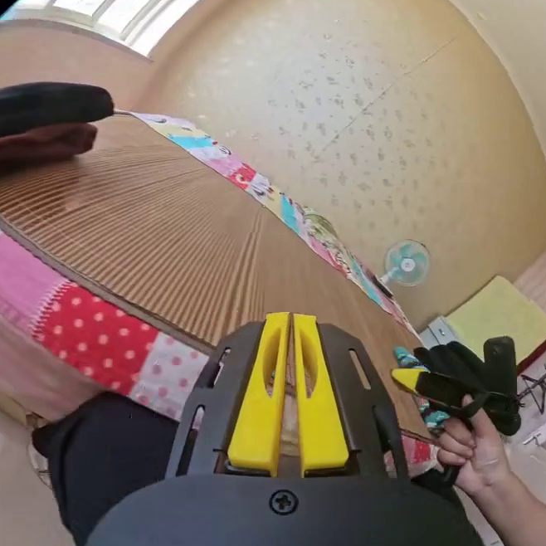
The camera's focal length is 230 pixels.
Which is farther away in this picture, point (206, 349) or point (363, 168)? point (363, 168)
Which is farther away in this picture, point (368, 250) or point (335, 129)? point (368, 250)
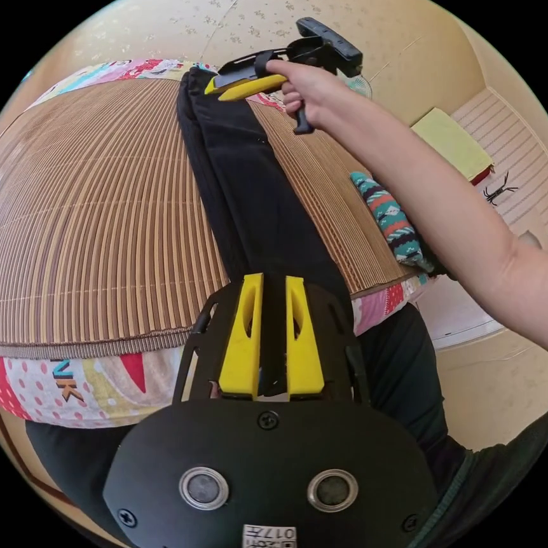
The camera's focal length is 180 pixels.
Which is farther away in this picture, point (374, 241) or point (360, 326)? point (374, 241)
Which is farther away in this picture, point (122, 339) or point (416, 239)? point (416, 239)
